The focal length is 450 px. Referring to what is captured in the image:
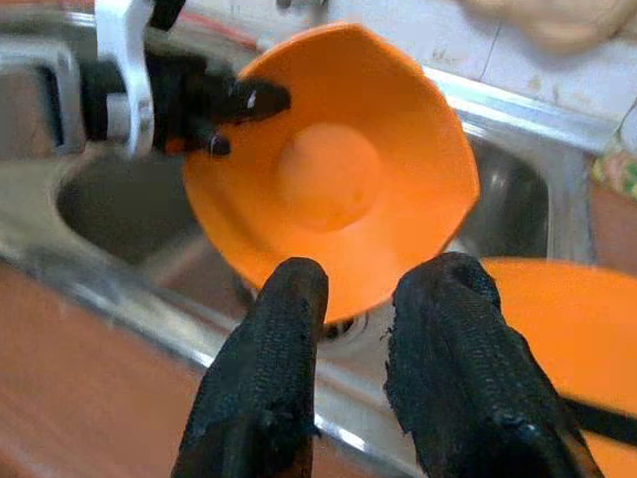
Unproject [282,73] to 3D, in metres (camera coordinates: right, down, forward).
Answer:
(-0.026, -0.116, 0.309)

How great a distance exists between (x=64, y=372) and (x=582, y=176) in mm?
441

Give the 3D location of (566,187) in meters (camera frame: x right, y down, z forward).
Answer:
(0.226, -0.047, 0.399)

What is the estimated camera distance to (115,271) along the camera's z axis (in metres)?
0.23

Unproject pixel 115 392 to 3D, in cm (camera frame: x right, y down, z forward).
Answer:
(-8.0, 6.1, 17.8)

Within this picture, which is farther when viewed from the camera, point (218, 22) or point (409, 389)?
point (218, 22)

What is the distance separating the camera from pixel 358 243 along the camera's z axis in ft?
1.17

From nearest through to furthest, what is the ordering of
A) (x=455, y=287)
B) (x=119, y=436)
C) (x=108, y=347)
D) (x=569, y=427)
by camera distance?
(x=569, y=427)
(x=455, y=287)
(x=119, y=436)
(x=108, y=347)

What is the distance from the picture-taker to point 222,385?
0.212ft

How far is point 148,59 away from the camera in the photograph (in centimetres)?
24.3

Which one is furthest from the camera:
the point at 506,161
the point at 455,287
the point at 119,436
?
the point at 506,161

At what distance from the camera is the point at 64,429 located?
16.4cm

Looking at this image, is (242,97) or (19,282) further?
(242,97)

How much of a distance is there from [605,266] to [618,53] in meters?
0.28

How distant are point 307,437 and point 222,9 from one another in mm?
696

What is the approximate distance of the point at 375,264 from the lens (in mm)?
351

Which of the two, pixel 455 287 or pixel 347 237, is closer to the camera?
pixel 455 287

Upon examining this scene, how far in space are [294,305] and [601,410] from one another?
7.43 inches

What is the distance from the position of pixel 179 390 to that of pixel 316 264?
0.372 ft

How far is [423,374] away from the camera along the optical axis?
80mm

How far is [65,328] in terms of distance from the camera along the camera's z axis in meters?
0.20

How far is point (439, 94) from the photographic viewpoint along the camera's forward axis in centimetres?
31.0
